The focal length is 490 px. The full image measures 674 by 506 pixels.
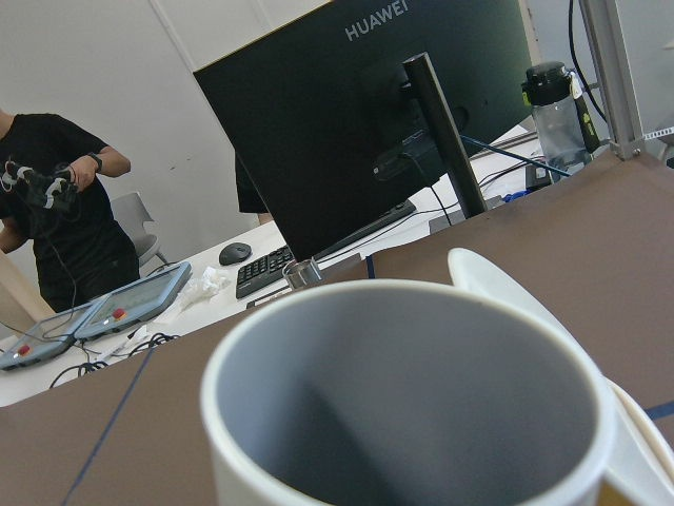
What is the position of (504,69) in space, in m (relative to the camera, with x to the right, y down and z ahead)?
(0.282, -0.308, 0.824)

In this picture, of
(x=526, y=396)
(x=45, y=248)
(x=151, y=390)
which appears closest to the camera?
(x=526, y=396)

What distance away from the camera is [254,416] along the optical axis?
12.1cm

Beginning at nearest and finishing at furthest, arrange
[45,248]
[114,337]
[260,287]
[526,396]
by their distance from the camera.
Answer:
[526,396] < [260,287] < [114,337] < [45,248]

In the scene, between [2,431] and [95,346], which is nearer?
[2,431]

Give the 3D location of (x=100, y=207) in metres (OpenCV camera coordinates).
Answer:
(-0.910, -0.169, 1.864)

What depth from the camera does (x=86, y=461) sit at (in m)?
0.62

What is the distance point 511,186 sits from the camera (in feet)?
3.19

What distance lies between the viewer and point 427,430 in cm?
14.9

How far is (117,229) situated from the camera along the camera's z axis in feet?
6.27

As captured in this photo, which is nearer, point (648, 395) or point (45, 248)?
point (648, 395)

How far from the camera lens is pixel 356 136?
29.13 inches

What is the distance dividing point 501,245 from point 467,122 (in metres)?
0.28

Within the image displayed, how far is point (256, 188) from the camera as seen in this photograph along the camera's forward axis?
0.71 meters

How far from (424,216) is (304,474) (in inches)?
35.89

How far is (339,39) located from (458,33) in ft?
0.68

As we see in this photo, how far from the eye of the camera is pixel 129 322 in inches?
47.57

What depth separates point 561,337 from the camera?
11.5cm

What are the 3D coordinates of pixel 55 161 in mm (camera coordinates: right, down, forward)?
(-1020, -323, 1751)

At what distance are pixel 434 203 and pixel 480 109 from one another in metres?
0.27

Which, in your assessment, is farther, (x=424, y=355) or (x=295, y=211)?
(x=295, y=211)

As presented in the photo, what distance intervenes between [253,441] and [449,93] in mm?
756

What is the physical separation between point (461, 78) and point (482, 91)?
0.05m
